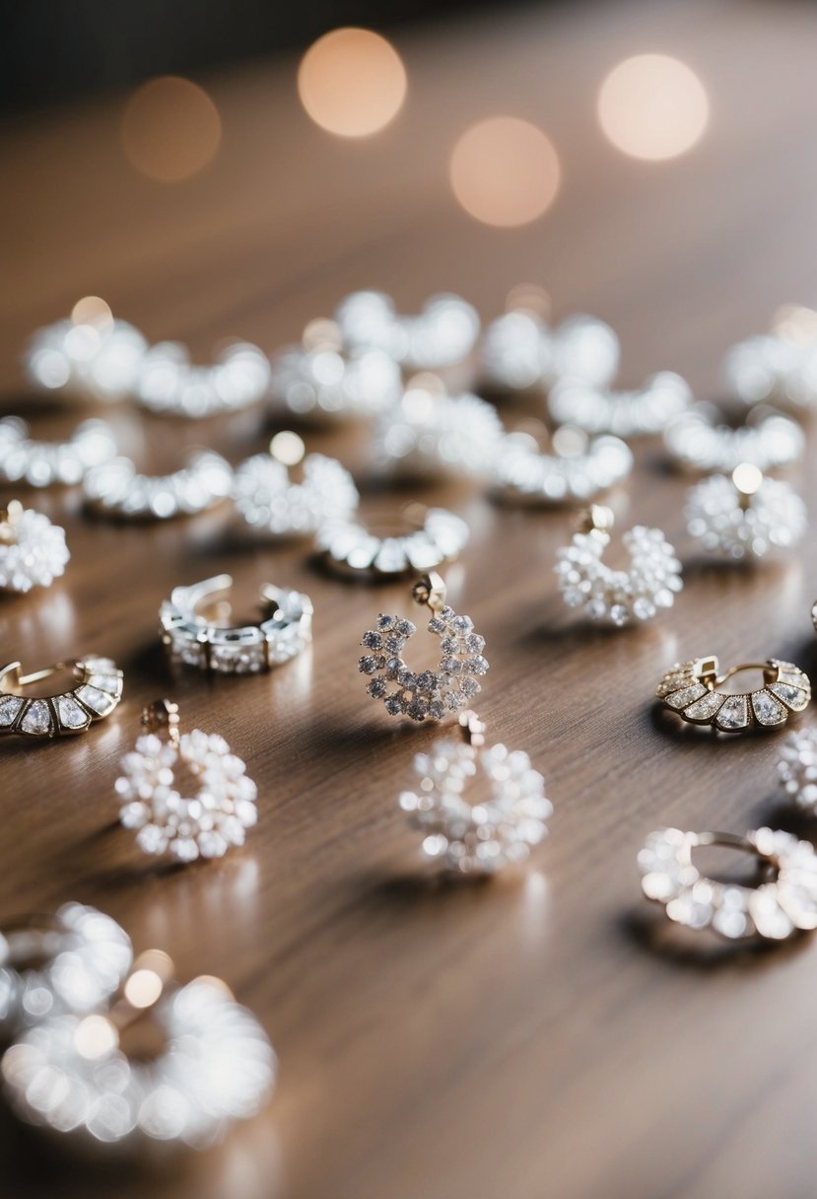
**Question:** Any idea how far the spot at (501,363) is from the hoop earring at (733,708)? (Unit: centimetres)
**Answer:** 13.0

**Question:** Next, the distance between the rhinestone earring at (169,804) and the earring at (483,819). (Unit: centimetres)
**Answer:** 3.9

**Question:** the camera and the rhinestone earring at (169,804) more than 31cm apart?
**Answer:** No

**Question:** If I'm looking through this camera, how far away is the earring at (483,819)? (Unit: centimetres)
**Answer:** 23.2

**Question:** Give me the depth of the spot at (501,363). (Unit: centimetres)
**Answer:** 37.0

**Question:** Camera distance of the hoop earring at (733,708)? (Unit: centimetres)
**Answer:** 25.8

